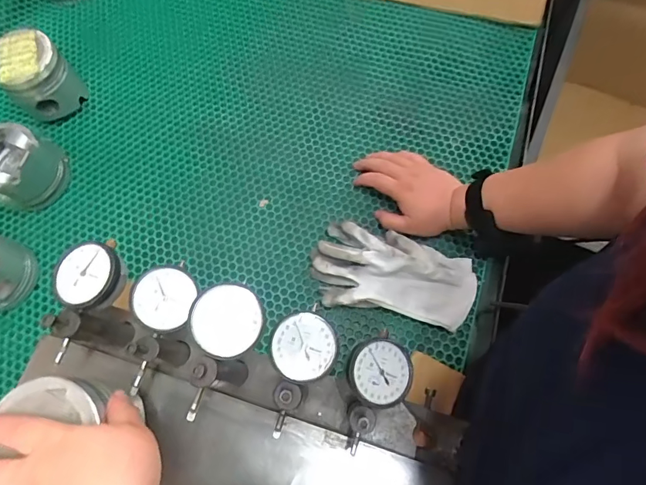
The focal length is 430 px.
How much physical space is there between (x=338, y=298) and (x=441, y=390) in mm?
161

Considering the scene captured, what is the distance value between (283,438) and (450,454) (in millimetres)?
149

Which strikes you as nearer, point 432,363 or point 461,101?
point 432,363

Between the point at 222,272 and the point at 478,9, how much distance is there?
3.623 ft

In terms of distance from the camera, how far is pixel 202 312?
30.8cm

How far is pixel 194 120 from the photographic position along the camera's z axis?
0.672m

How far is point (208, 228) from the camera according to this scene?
60.4 centimetres

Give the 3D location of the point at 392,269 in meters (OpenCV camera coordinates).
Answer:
(0.087, 0.034, 0.546)

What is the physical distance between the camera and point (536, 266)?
1.995ft

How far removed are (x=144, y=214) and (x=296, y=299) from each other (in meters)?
0.258

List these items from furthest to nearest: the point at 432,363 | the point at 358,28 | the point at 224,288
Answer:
the point at 358,28, the point at 432,363, the point at 224,288

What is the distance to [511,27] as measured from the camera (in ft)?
2.697

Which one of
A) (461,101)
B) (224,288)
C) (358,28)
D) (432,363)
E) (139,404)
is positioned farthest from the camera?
(358,28)

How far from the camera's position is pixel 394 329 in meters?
0.549

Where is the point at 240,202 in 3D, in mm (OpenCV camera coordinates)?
(-121, -57, 616)

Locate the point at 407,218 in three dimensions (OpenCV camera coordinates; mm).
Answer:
(111, -31, 569)

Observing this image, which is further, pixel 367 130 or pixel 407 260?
pixel 367 130

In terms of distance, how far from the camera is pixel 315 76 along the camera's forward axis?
2.392ft

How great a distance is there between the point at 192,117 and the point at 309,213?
0.821 feet

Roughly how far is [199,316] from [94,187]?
1.422 feet

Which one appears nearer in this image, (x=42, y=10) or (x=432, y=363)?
(x=432, y=363)

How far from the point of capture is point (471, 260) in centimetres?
58.1

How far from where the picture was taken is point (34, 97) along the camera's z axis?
2.014 ft
